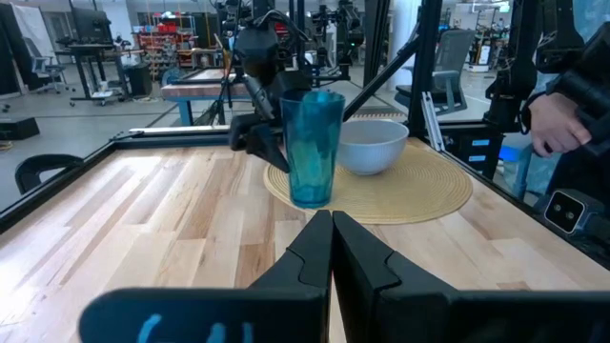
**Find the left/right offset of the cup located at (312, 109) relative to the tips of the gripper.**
5 millimetres left

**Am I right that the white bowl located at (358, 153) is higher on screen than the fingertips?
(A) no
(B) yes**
B

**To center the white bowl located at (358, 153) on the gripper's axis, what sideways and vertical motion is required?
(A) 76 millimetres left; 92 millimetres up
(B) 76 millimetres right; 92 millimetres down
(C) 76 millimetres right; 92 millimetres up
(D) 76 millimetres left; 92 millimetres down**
B

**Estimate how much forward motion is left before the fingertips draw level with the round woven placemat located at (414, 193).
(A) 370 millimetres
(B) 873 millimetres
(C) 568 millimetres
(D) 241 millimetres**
A

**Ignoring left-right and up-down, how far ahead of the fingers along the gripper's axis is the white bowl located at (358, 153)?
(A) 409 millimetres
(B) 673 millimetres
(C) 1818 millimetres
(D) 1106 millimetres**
A

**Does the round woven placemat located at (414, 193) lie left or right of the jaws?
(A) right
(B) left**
A

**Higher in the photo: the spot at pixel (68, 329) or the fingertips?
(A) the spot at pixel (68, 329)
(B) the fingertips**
B

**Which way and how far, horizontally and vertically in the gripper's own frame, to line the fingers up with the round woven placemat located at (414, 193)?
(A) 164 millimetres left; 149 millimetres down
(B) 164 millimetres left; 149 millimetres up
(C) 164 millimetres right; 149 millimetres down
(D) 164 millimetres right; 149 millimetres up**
C

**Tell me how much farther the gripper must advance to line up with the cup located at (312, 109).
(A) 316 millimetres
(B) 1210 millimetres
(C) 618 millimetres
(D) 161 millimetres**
A

